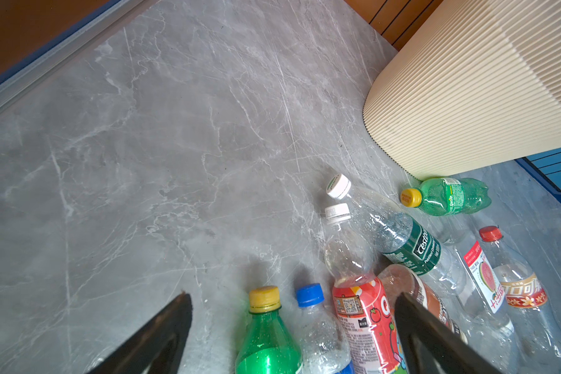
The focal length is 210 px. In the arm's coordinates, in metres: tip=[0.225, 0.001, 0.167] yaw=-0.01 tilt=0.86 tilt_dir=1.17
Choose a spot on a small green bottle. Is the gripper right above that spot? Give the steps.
Small green bottle: at (450, 195)
Going straight down, the gripper lands at: (233, 279)
Offset right in the picture ~ 0.333 m
Offset up in the picture ~ 0.108 m
Picture right, in the arm's axes = (cos(yaw), sin(yaw)) = (cos(-0.01), sin(-0.01)) = (1.000, -0.010)
Picture up, in the arm's axes = (-sin(yaw), cos(yaw)) = (0.010, 1.000)
Move = offset right * picture right + offset up * picture up = 0.333 * (1.000, -0.010) + 0.108 * (0.010, 1.000) = (0.334, 0.105) m
New position = tip + move = (0.225, 0.001) + (0.334, 0.105) = (0.559, 0.106) m
Distance to move = sqrt(0.334**2 + 0.105**2) = 0.350 m
Lined up (within 0.02 m)? 0.350 >= 0.02, so no
